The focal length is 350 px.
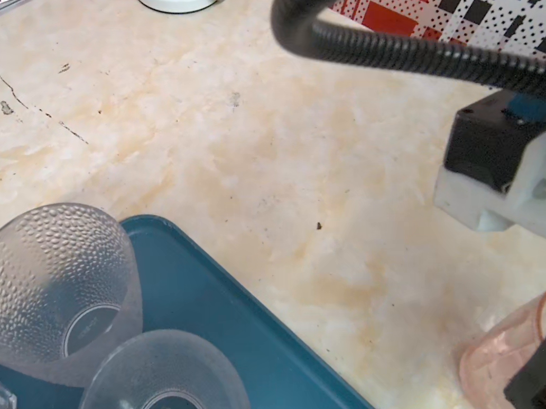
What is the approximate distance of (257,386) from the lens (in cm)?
23.1

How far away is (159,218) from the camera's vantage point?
0.899 ft

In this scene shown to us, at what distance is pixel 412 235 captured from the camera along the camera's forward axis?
1.073 feet

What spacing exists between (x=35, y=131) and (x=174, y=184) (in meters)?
0.15

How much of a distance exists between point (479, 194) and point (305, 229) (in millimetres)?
145

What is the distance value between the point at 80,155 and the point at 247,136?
0.16m

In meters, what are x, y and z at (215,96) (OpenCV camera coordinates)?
(-0.062, -0.105, 0.377)

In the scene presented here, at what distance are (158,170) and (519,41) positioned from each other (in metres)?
0.42

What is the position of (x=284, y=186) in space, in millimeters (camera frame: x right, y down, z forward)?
(7, -14, 330)

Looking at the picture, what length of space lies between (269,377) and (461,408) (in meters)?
0.12

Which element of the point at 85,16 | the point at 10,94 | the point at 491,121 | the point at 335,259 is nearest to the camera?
the point at 491,121

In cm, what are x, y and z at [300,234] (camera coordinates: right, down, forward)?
(2.0, 2.4, 30.6)

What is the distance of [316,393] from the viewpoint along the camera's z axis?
0.780 feet

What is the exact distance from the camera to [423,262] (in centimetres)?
31.4

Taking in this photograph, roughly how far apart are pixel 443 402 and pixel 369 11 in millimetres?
466

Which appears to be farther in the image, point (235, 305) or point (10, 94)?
point (10, 94)

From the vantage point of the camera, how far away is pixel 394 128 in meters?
0.40

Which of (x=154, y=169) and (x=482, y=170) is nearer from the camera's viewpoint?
(x=482, y=170)

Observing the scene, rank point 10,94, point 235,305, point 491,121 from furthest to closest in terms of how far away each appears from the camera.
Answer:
point 10,94 > point 235,305 > point 491,121

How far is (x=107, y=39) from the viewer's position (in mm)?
400

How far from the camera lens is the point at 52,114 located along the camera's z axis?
1.068 ft

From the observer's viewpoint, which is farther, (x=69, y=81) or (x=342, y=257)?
(x=69, y=81)

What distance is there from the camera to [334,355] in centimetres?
25.8
